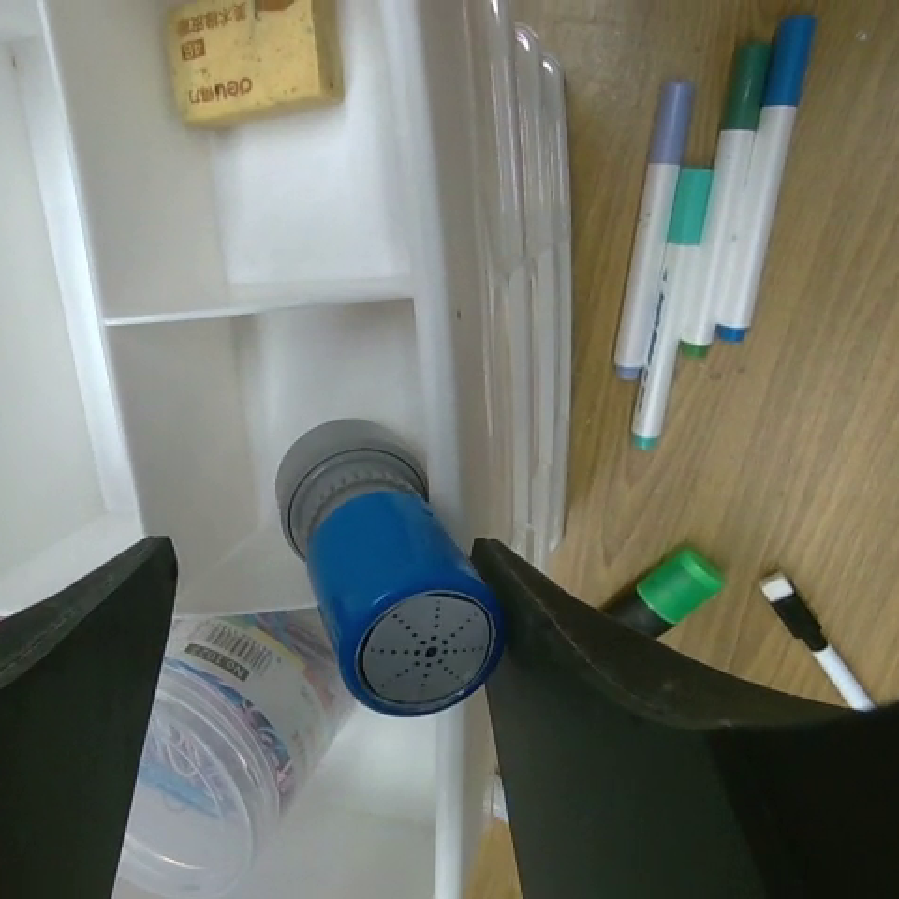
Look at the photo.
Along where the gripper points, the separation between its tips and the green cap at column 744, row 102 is 20.7 cm.
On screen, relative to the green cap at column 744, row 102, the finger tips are lower.
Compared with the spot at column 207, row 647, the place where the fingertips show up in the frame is higher.
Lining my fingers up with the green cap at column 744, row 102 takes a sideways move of 16.0 cm right.
